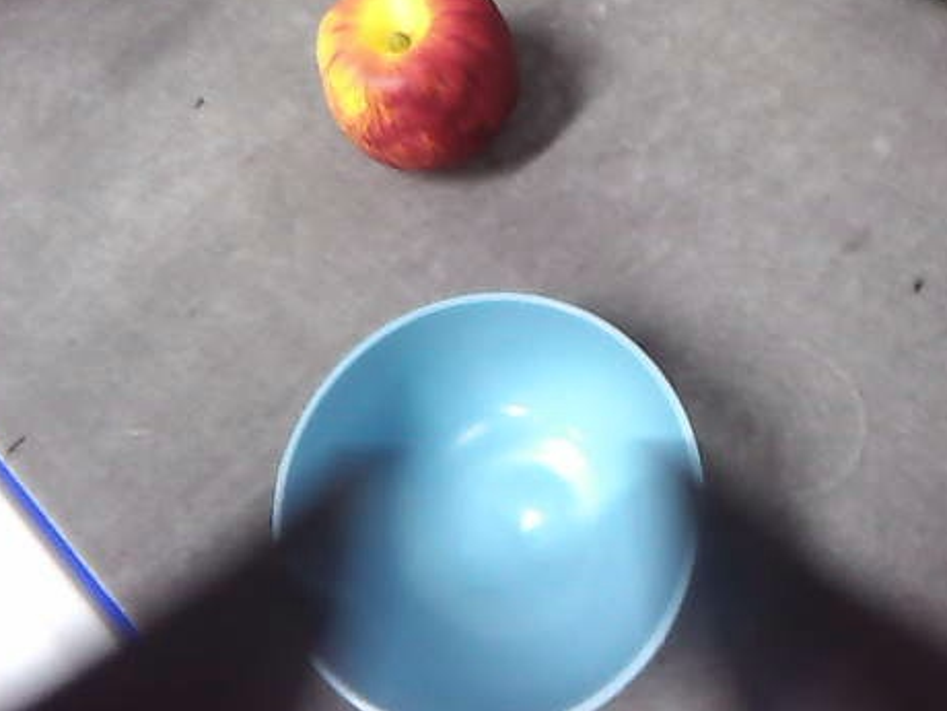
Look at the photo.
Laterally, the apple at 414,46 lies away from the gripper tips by 3.6 cm left.
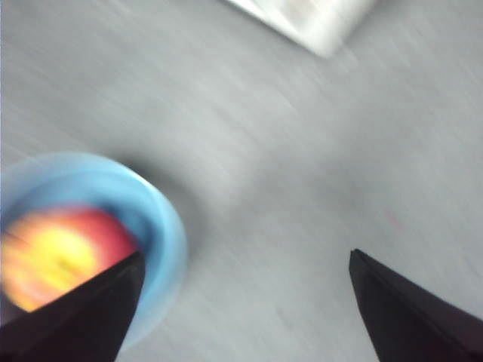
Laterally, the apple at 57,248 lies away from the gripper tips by 10.8 cm left.
